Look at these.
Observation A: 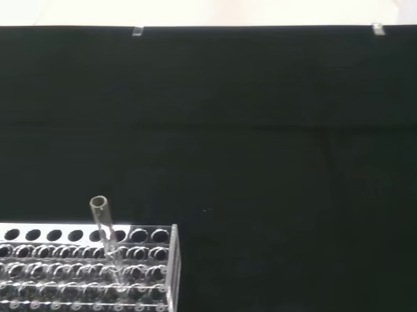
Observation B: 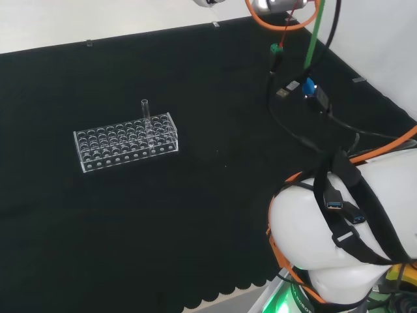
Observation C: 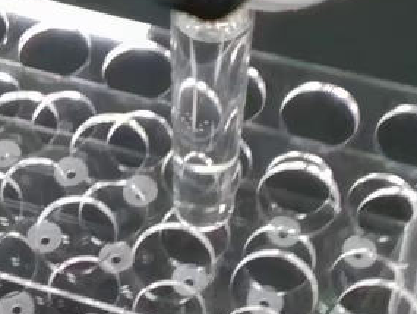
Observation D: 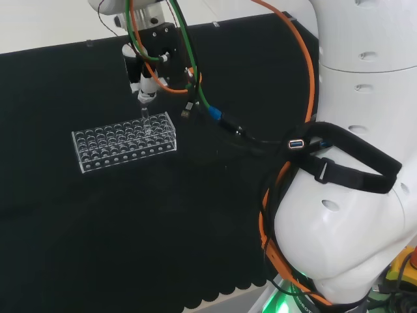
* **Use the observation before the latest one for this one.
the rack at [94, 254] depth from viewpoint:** 261 mm.
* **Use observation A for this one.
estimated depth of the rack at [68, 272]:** 537 mm.
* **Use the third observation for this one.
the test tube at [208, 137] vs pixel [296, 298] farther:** Pixel [296, 298].
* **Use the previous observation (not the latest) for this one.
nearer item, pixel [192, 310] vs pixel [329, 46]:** Pixel [192, 310].
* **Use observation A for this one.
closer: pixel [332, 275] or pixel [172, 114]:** Pixel [332, 275].
